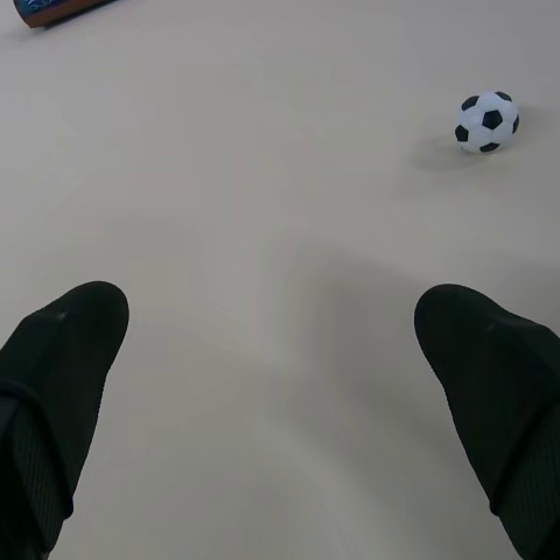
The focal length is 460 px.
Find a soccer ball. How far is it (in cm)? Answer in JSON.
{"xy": [489, 116], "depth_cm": 17.8}
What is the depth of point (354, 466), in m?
0.116
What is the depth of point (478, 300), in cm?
8.8
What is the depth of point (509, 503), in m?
0.071
